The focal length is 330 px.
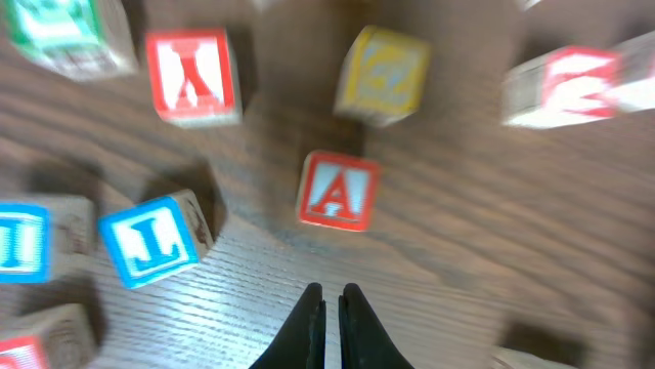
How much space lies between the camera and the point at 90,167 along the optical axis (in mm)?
154

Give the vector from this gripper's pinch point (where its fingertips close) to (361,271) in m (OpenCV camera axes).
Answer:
(0.018, 0.012, 0.080)

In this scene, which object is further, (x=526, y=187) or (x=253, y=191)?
(x=526, y=187)

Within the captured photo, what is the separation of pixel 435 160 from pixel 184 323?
0.502 ft

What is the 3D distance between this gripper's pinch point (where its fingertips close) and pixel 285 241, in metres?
0.077

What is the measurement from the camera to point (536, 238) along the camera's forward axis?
189 millimetres

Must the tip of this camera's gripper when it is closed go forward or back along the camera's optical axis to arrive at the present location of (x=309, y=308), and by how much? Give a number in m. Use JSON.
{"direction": "back", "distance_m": 0.017}

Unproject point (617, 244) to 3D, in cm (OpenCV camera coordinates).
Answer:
(17.2, 3.6, 19.7)

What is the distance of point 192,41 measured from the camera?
5.05 inches

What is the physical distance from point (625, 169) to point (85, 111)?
293 mm

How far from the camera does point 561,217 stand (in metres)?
0.191

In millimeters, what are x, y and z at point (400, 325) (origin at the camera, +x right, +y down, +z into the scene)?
(39, 76, 180)

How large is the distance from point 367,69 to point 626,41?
0.516ft

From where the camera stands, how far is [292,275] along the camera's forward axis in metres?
0.170

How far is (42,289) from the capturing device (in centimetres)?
15.4

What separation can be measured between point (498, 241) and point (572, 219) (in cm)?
4.8

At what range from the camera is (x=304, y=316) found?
0.244 feet

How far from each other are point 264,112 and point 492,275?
0.153m

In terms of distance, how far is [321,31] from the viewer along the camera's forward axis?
16.6 centimetres

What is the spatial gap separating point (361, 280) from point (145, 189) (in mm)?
117

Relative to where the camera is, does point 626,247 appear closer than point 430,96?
No

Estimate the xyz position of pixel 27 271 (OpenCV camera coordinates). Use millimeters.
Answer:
(-115, 33, 126)

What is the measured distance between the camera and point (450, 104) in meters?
0.177

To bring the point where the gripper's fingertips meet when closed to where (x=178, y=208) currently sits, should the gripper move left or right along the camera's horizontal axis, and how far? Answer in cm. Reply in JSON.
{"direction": "left", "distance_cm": 5.9}
